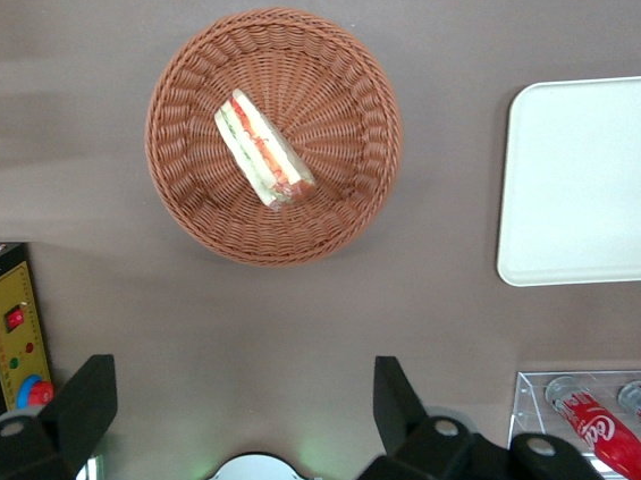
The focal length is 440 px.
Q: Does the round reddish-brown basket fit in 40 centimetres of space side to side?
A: yes
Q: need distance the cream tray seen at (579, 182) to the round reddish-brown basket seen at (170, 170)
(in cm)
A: 51.5 centimetres
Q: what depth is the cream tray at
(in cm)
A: 56.0 centimetres
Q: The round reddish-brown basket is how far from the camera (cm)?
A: 52.9 centimetres
